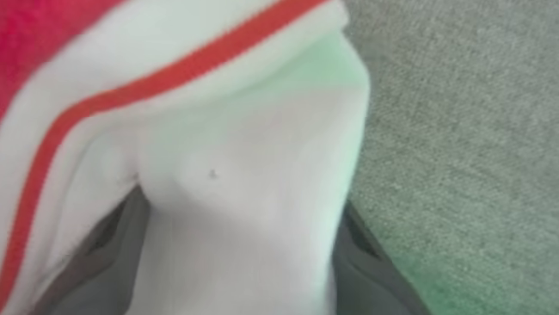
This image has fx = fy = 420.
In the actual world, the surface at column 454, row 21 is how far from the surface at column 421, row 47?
about 0.012 metres
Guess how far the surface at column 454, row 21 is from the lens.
about 0.117 metres
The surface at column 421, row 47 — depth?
about 0.115 metres
